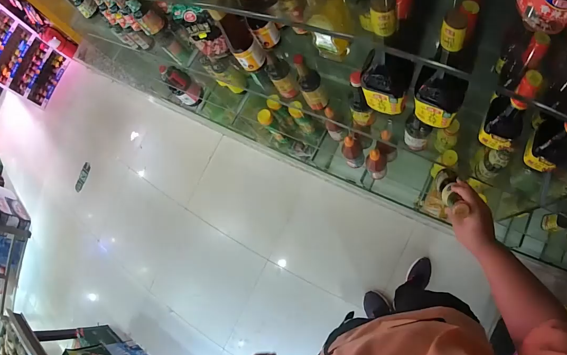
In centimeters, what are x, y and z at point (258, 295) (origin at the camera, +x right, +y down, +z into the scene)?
(-15.3, 66.2, 174.4)

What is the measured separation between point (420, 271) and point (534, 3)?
4.696 feet

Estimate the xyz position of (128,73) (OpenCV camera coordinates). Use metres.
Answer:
(-1.067, -0.660, 1.934)

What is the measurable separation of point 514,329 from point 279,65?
32.44 inches

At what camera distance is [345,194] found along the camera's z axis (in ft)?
5.073

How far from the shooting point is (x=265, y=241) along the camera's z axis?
171.0cm

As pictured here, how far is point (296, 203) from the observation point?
1.668 m

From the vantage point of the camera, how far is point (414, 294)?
4.478 ft

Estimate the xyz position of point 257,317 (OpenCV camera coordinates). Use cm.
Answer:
(-16.1, 79.3, 172.2)

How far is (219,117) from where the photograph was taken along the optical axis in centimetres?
163.0

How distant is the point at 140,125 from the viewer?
88.57 inches

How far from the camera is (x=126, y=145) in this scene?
2.300m

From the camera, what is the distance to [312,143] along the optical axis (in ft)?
4.671

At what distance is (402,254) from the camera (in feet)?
4.873
